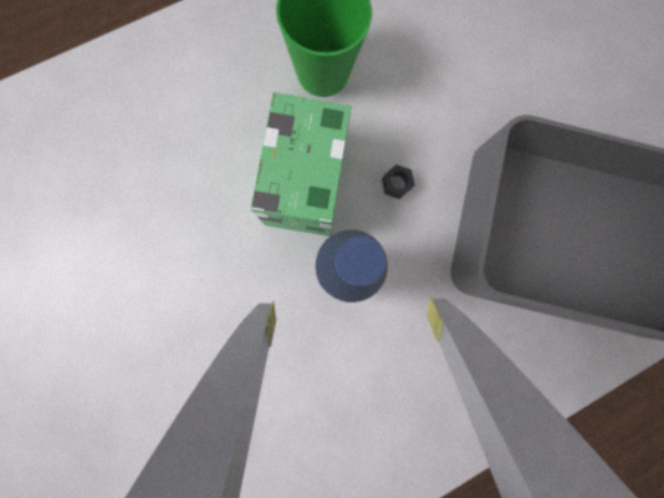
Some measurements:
Q: Could you tell me how far apart the bin near (597, 232) and the cup near (323, 25) really are?
A: 39.9 cm.
Q: Find the depth of the bottle near (351, 265).
A: 18.9 cm.
Q: Can you see whether the box near (301, 163) or the nut near (401, 173) is farther from the camera?
A: The nut.
Q: Any idea how far the nut near (401, 173) is from the bottle near (351, 265)?
A: 21.4 cm.
Q: How far is the spot at pixel (271, 227) from the box near (301, 163)?
A: 10.2 cm.
